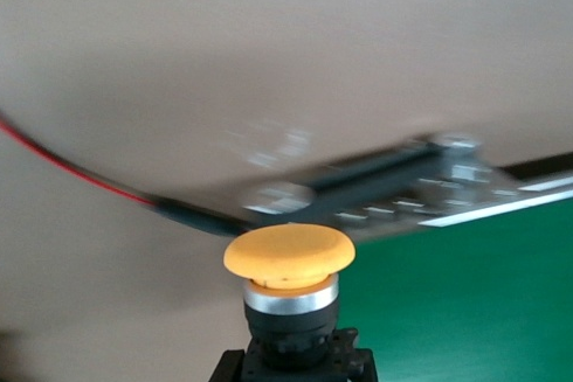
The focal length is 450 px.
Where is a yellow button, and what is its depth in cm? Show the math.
Pixel: (290, 256)
Endpoints: (225, 257), (353, 257)
Span in pixels = 353 - 225 = 128 px
True span ≈ 3.9 cm
Depth = focal length × true span / span in pixels = 450 × 3.9 / 128 = 13.7 cm
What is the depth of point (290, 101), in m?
0.255
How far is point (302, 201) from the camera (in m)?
0.211
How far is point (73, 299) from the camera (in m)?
0.285
